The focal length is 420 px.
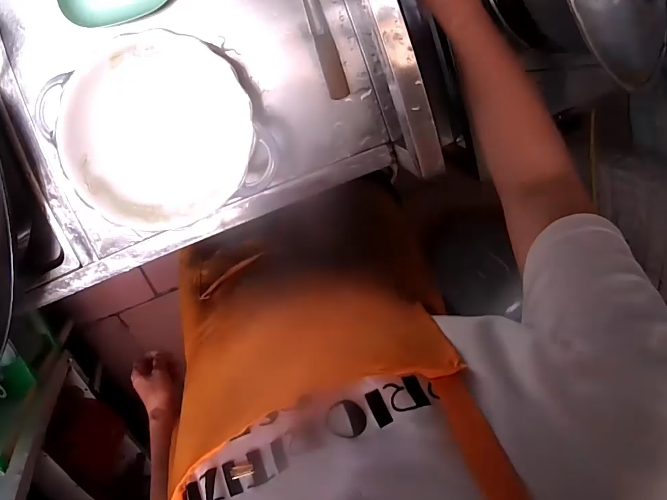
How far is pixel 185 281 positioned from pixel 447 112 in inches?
18.52

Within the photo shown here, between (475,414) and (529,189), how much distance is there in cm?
20.4

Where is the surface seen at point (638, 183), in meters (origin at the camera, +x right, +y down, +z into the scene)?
(0.897, -0.176, 0.975)

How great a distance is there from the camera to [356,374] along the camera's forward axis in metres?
0.24

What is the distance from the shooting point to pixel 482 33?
0.33m

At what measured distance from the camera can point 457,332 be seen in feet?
0.91

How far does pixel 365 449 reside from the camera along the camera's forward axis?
21.3 cm

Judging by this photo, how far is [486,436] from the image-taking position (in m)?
0.20

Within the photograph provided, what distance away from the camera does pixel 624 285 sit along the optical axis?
0.680ft

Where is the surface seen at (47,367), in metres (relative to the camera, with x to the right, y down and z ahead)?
(-0.884, 0.387, 1.050)

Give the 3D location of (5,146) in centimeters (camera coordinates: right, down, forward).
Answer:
(-40.9, -12.1, 39.1)

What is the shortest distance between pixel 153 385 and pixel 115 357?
3.149ft

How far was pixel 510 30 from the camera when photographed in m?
0.45

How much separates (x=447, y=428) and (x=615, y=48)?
0.34 meters

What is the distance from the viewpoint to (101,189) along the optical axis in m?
0.38

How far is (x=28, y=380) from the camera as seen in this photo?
38.19 inches
